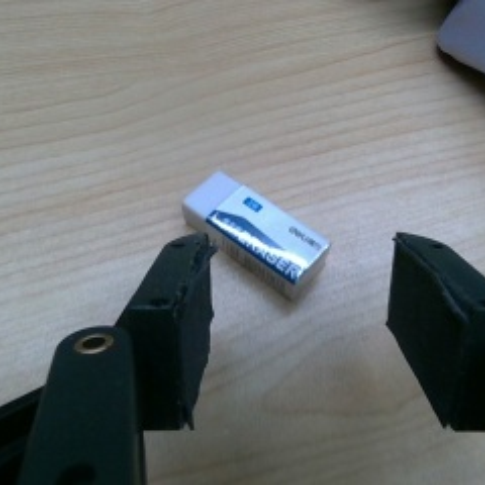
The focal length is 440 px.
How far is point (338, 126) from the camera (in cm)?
16.6
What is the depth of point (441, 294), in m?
0.076
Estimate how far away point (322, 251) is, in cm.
12.3
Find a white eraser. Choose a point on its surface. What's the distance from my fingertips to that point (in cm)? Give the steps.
Where the fingertips would meet: pixel (296, 271), depth ≈ 11.4 cm
White eraser: pixel (271, 243), depth ≈ 12.4 cm
Forward = object depth − fingertip depth = 12.4 − 11.4 = 1.0 cm
Right of the fingertips ≈ -0.6 cm
Down from the fingertips ≈ -0.7 cm
Total distance = √(forward² + right² + down²) = √(1.0² + (-0.6)² + (-0.7)²) = 1.4 cm
